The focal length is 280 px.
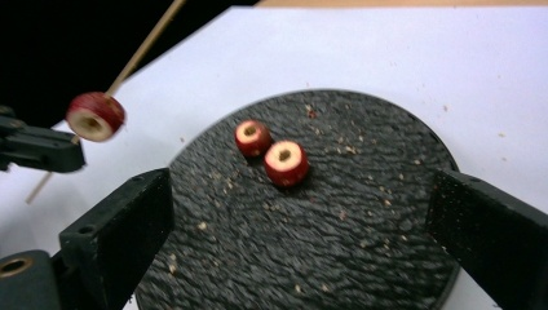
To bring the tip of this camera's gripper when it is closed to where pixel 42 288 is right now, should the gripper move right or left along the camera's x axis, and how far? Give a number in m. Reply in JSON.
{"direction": "left", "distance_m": 0.048}

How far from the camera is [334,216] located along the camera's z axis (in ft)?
0.57

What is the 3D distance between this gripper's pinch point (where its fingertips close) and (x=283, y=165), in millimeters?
76

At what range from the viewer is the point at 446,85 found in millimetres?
230

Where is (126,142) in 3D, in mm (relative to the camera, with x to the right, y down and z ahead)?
(-178, -14, 337)

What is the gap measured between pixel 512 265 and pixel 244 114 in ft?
0.71

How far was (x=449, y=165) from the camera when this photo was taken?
155 millimetres

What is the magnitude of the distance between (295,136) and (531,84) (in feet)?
0.58

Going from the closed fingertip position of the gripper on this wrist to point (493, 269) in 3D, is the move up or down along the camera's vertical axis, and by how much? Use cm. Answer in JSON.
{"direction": "down", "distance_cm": 2.2}

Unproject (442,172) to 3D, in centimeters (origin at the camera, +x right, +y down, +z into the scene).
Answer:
(5.1, 0.5, 8.5)

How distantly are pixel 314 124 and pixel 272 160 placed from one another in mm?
56

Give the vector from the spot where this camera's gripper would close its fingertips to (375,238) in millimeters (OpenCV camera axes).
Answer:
(47, 39, 40)

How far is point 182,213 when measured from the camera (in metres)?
0.21

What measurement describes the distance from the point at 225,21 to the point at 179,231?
0.46 meters

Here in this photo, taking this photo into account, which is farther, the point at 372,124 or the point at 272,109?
the point at 272,109

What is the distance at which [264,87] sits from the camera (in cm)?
32.0

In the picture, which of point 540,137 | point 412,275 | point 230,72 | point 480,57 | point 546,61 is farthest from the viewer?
point 230,72

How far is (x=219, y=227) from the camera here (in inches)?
7.63

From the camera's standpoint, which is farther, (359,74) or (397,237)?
(359,74)

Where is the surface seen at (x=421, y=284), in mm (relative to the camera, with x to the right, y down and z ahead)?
(66, 58, 123)

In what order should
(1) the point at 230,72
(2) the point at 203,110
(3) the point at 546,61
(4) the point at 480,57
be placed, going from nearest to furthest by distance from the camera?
1. (3) the point at 546,61
2. (4) the point at 480,57
3. (2) the point at 203,110
4. (1) the point at 230,72

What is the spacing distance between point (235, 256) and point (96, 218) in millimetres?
123

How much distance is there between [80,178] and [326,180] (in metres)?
0.28

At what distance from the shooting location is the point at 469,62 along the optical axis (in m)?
0.24

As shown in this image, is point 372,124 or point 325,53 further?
point 325,53

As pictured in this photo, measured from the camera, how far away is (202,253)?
18.1 centimetres

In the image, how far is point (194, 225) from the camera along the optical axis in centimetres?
19.9
